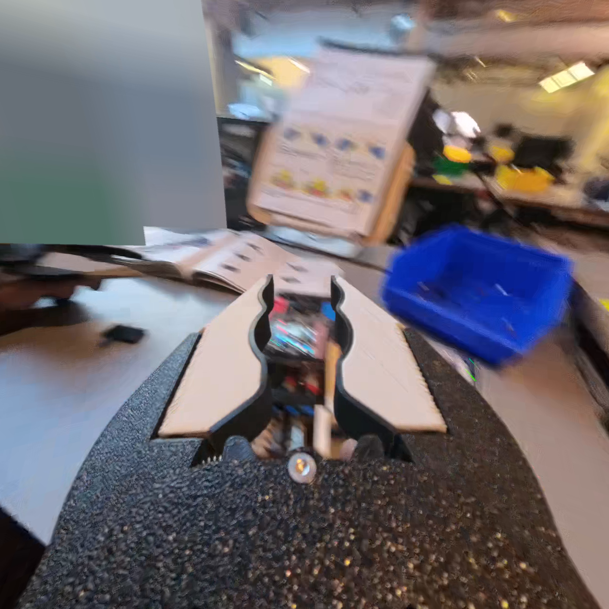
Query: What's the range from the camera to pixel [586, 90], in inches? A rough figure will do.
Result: Pixel [586, 90] sits about 167 in away.
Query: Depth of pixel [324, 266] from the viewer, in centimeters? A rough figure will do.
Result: 57 cm.
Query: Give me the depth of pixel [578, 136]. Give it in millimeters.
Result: 4490 mm.
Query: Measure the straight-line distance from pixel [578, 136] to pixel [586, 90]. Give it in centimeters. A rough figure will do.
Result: It's about 66 cm.
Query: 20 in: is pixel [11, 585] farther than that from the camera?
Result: No
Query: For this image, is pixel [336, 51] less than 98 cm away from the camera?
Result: Yes
